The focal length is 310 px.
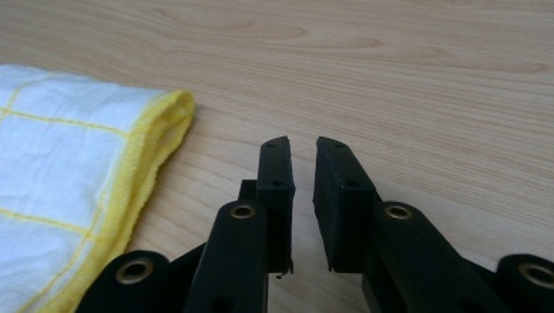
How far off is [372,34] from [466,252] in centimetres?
13.9

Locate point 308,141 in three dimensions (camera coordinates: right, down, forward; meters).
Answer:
(0.016, -0.007, 0.155)

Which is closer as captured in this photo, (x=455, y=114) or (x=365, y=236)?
(x=365, y=236)

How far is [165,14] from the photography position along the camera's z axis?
0.816ft

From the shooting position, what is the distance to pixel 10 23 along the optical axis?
0.284 meters

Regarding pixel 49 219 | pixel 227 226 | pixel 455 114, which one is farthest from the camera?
pixel 455 114

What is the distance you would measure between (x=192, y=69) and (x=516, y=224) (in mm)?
188

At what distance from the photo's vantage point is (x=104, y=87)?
0.163m

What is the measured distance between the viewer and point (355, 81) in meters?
0.174

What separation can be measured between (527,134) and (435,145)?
40 mm

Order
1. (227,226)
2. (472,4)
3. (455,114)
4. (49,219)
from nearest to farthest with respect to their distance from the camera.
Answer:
(227,226) → (49,219) → (455,114) → (472,4)

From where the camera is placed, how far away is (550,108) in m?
0.146

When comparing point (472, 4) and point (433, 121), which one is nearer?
point (433, 121)

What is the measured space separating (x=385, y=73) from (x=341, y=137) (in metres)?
0.052

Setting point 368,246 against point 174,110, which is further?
point 174,110

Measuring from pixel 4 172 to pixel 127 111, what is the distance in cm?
6.4

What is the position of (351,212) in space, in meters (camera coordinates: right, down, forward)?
(0.017, 0.013, 0.073)

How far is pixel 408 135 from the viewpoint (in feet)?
0.486

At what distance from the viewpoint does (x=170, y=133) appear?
6.09 inches

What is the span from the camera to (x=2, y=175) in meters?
0.142

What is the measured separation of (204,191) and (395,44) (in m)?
0.142

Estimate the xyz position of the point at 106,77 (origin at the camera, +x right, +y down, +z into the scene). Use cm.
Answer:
(-11.8, -5.5, 21.0)

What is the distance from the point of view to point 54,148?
5.55 inches
